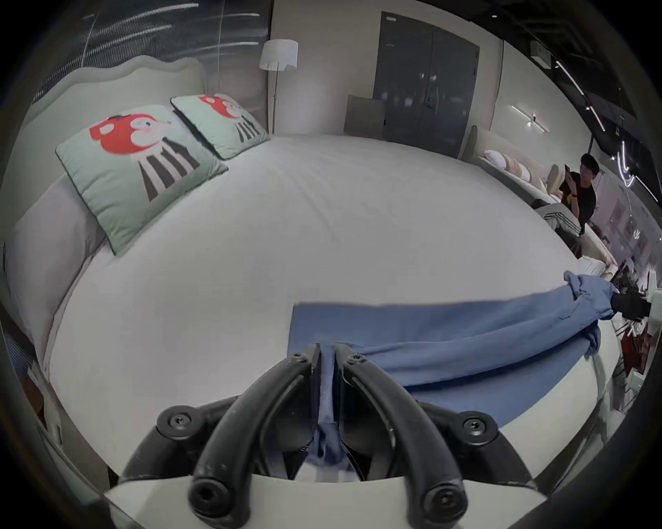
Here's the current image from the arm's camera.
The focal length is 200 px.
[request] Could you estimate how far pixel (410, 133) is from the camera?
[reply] 221.4 centimetres.
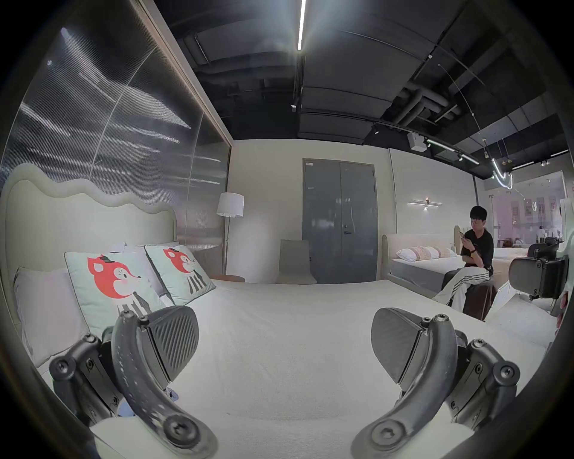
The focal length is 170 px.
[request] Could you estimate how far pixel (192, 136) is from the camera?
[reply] 164.5 centimetres.
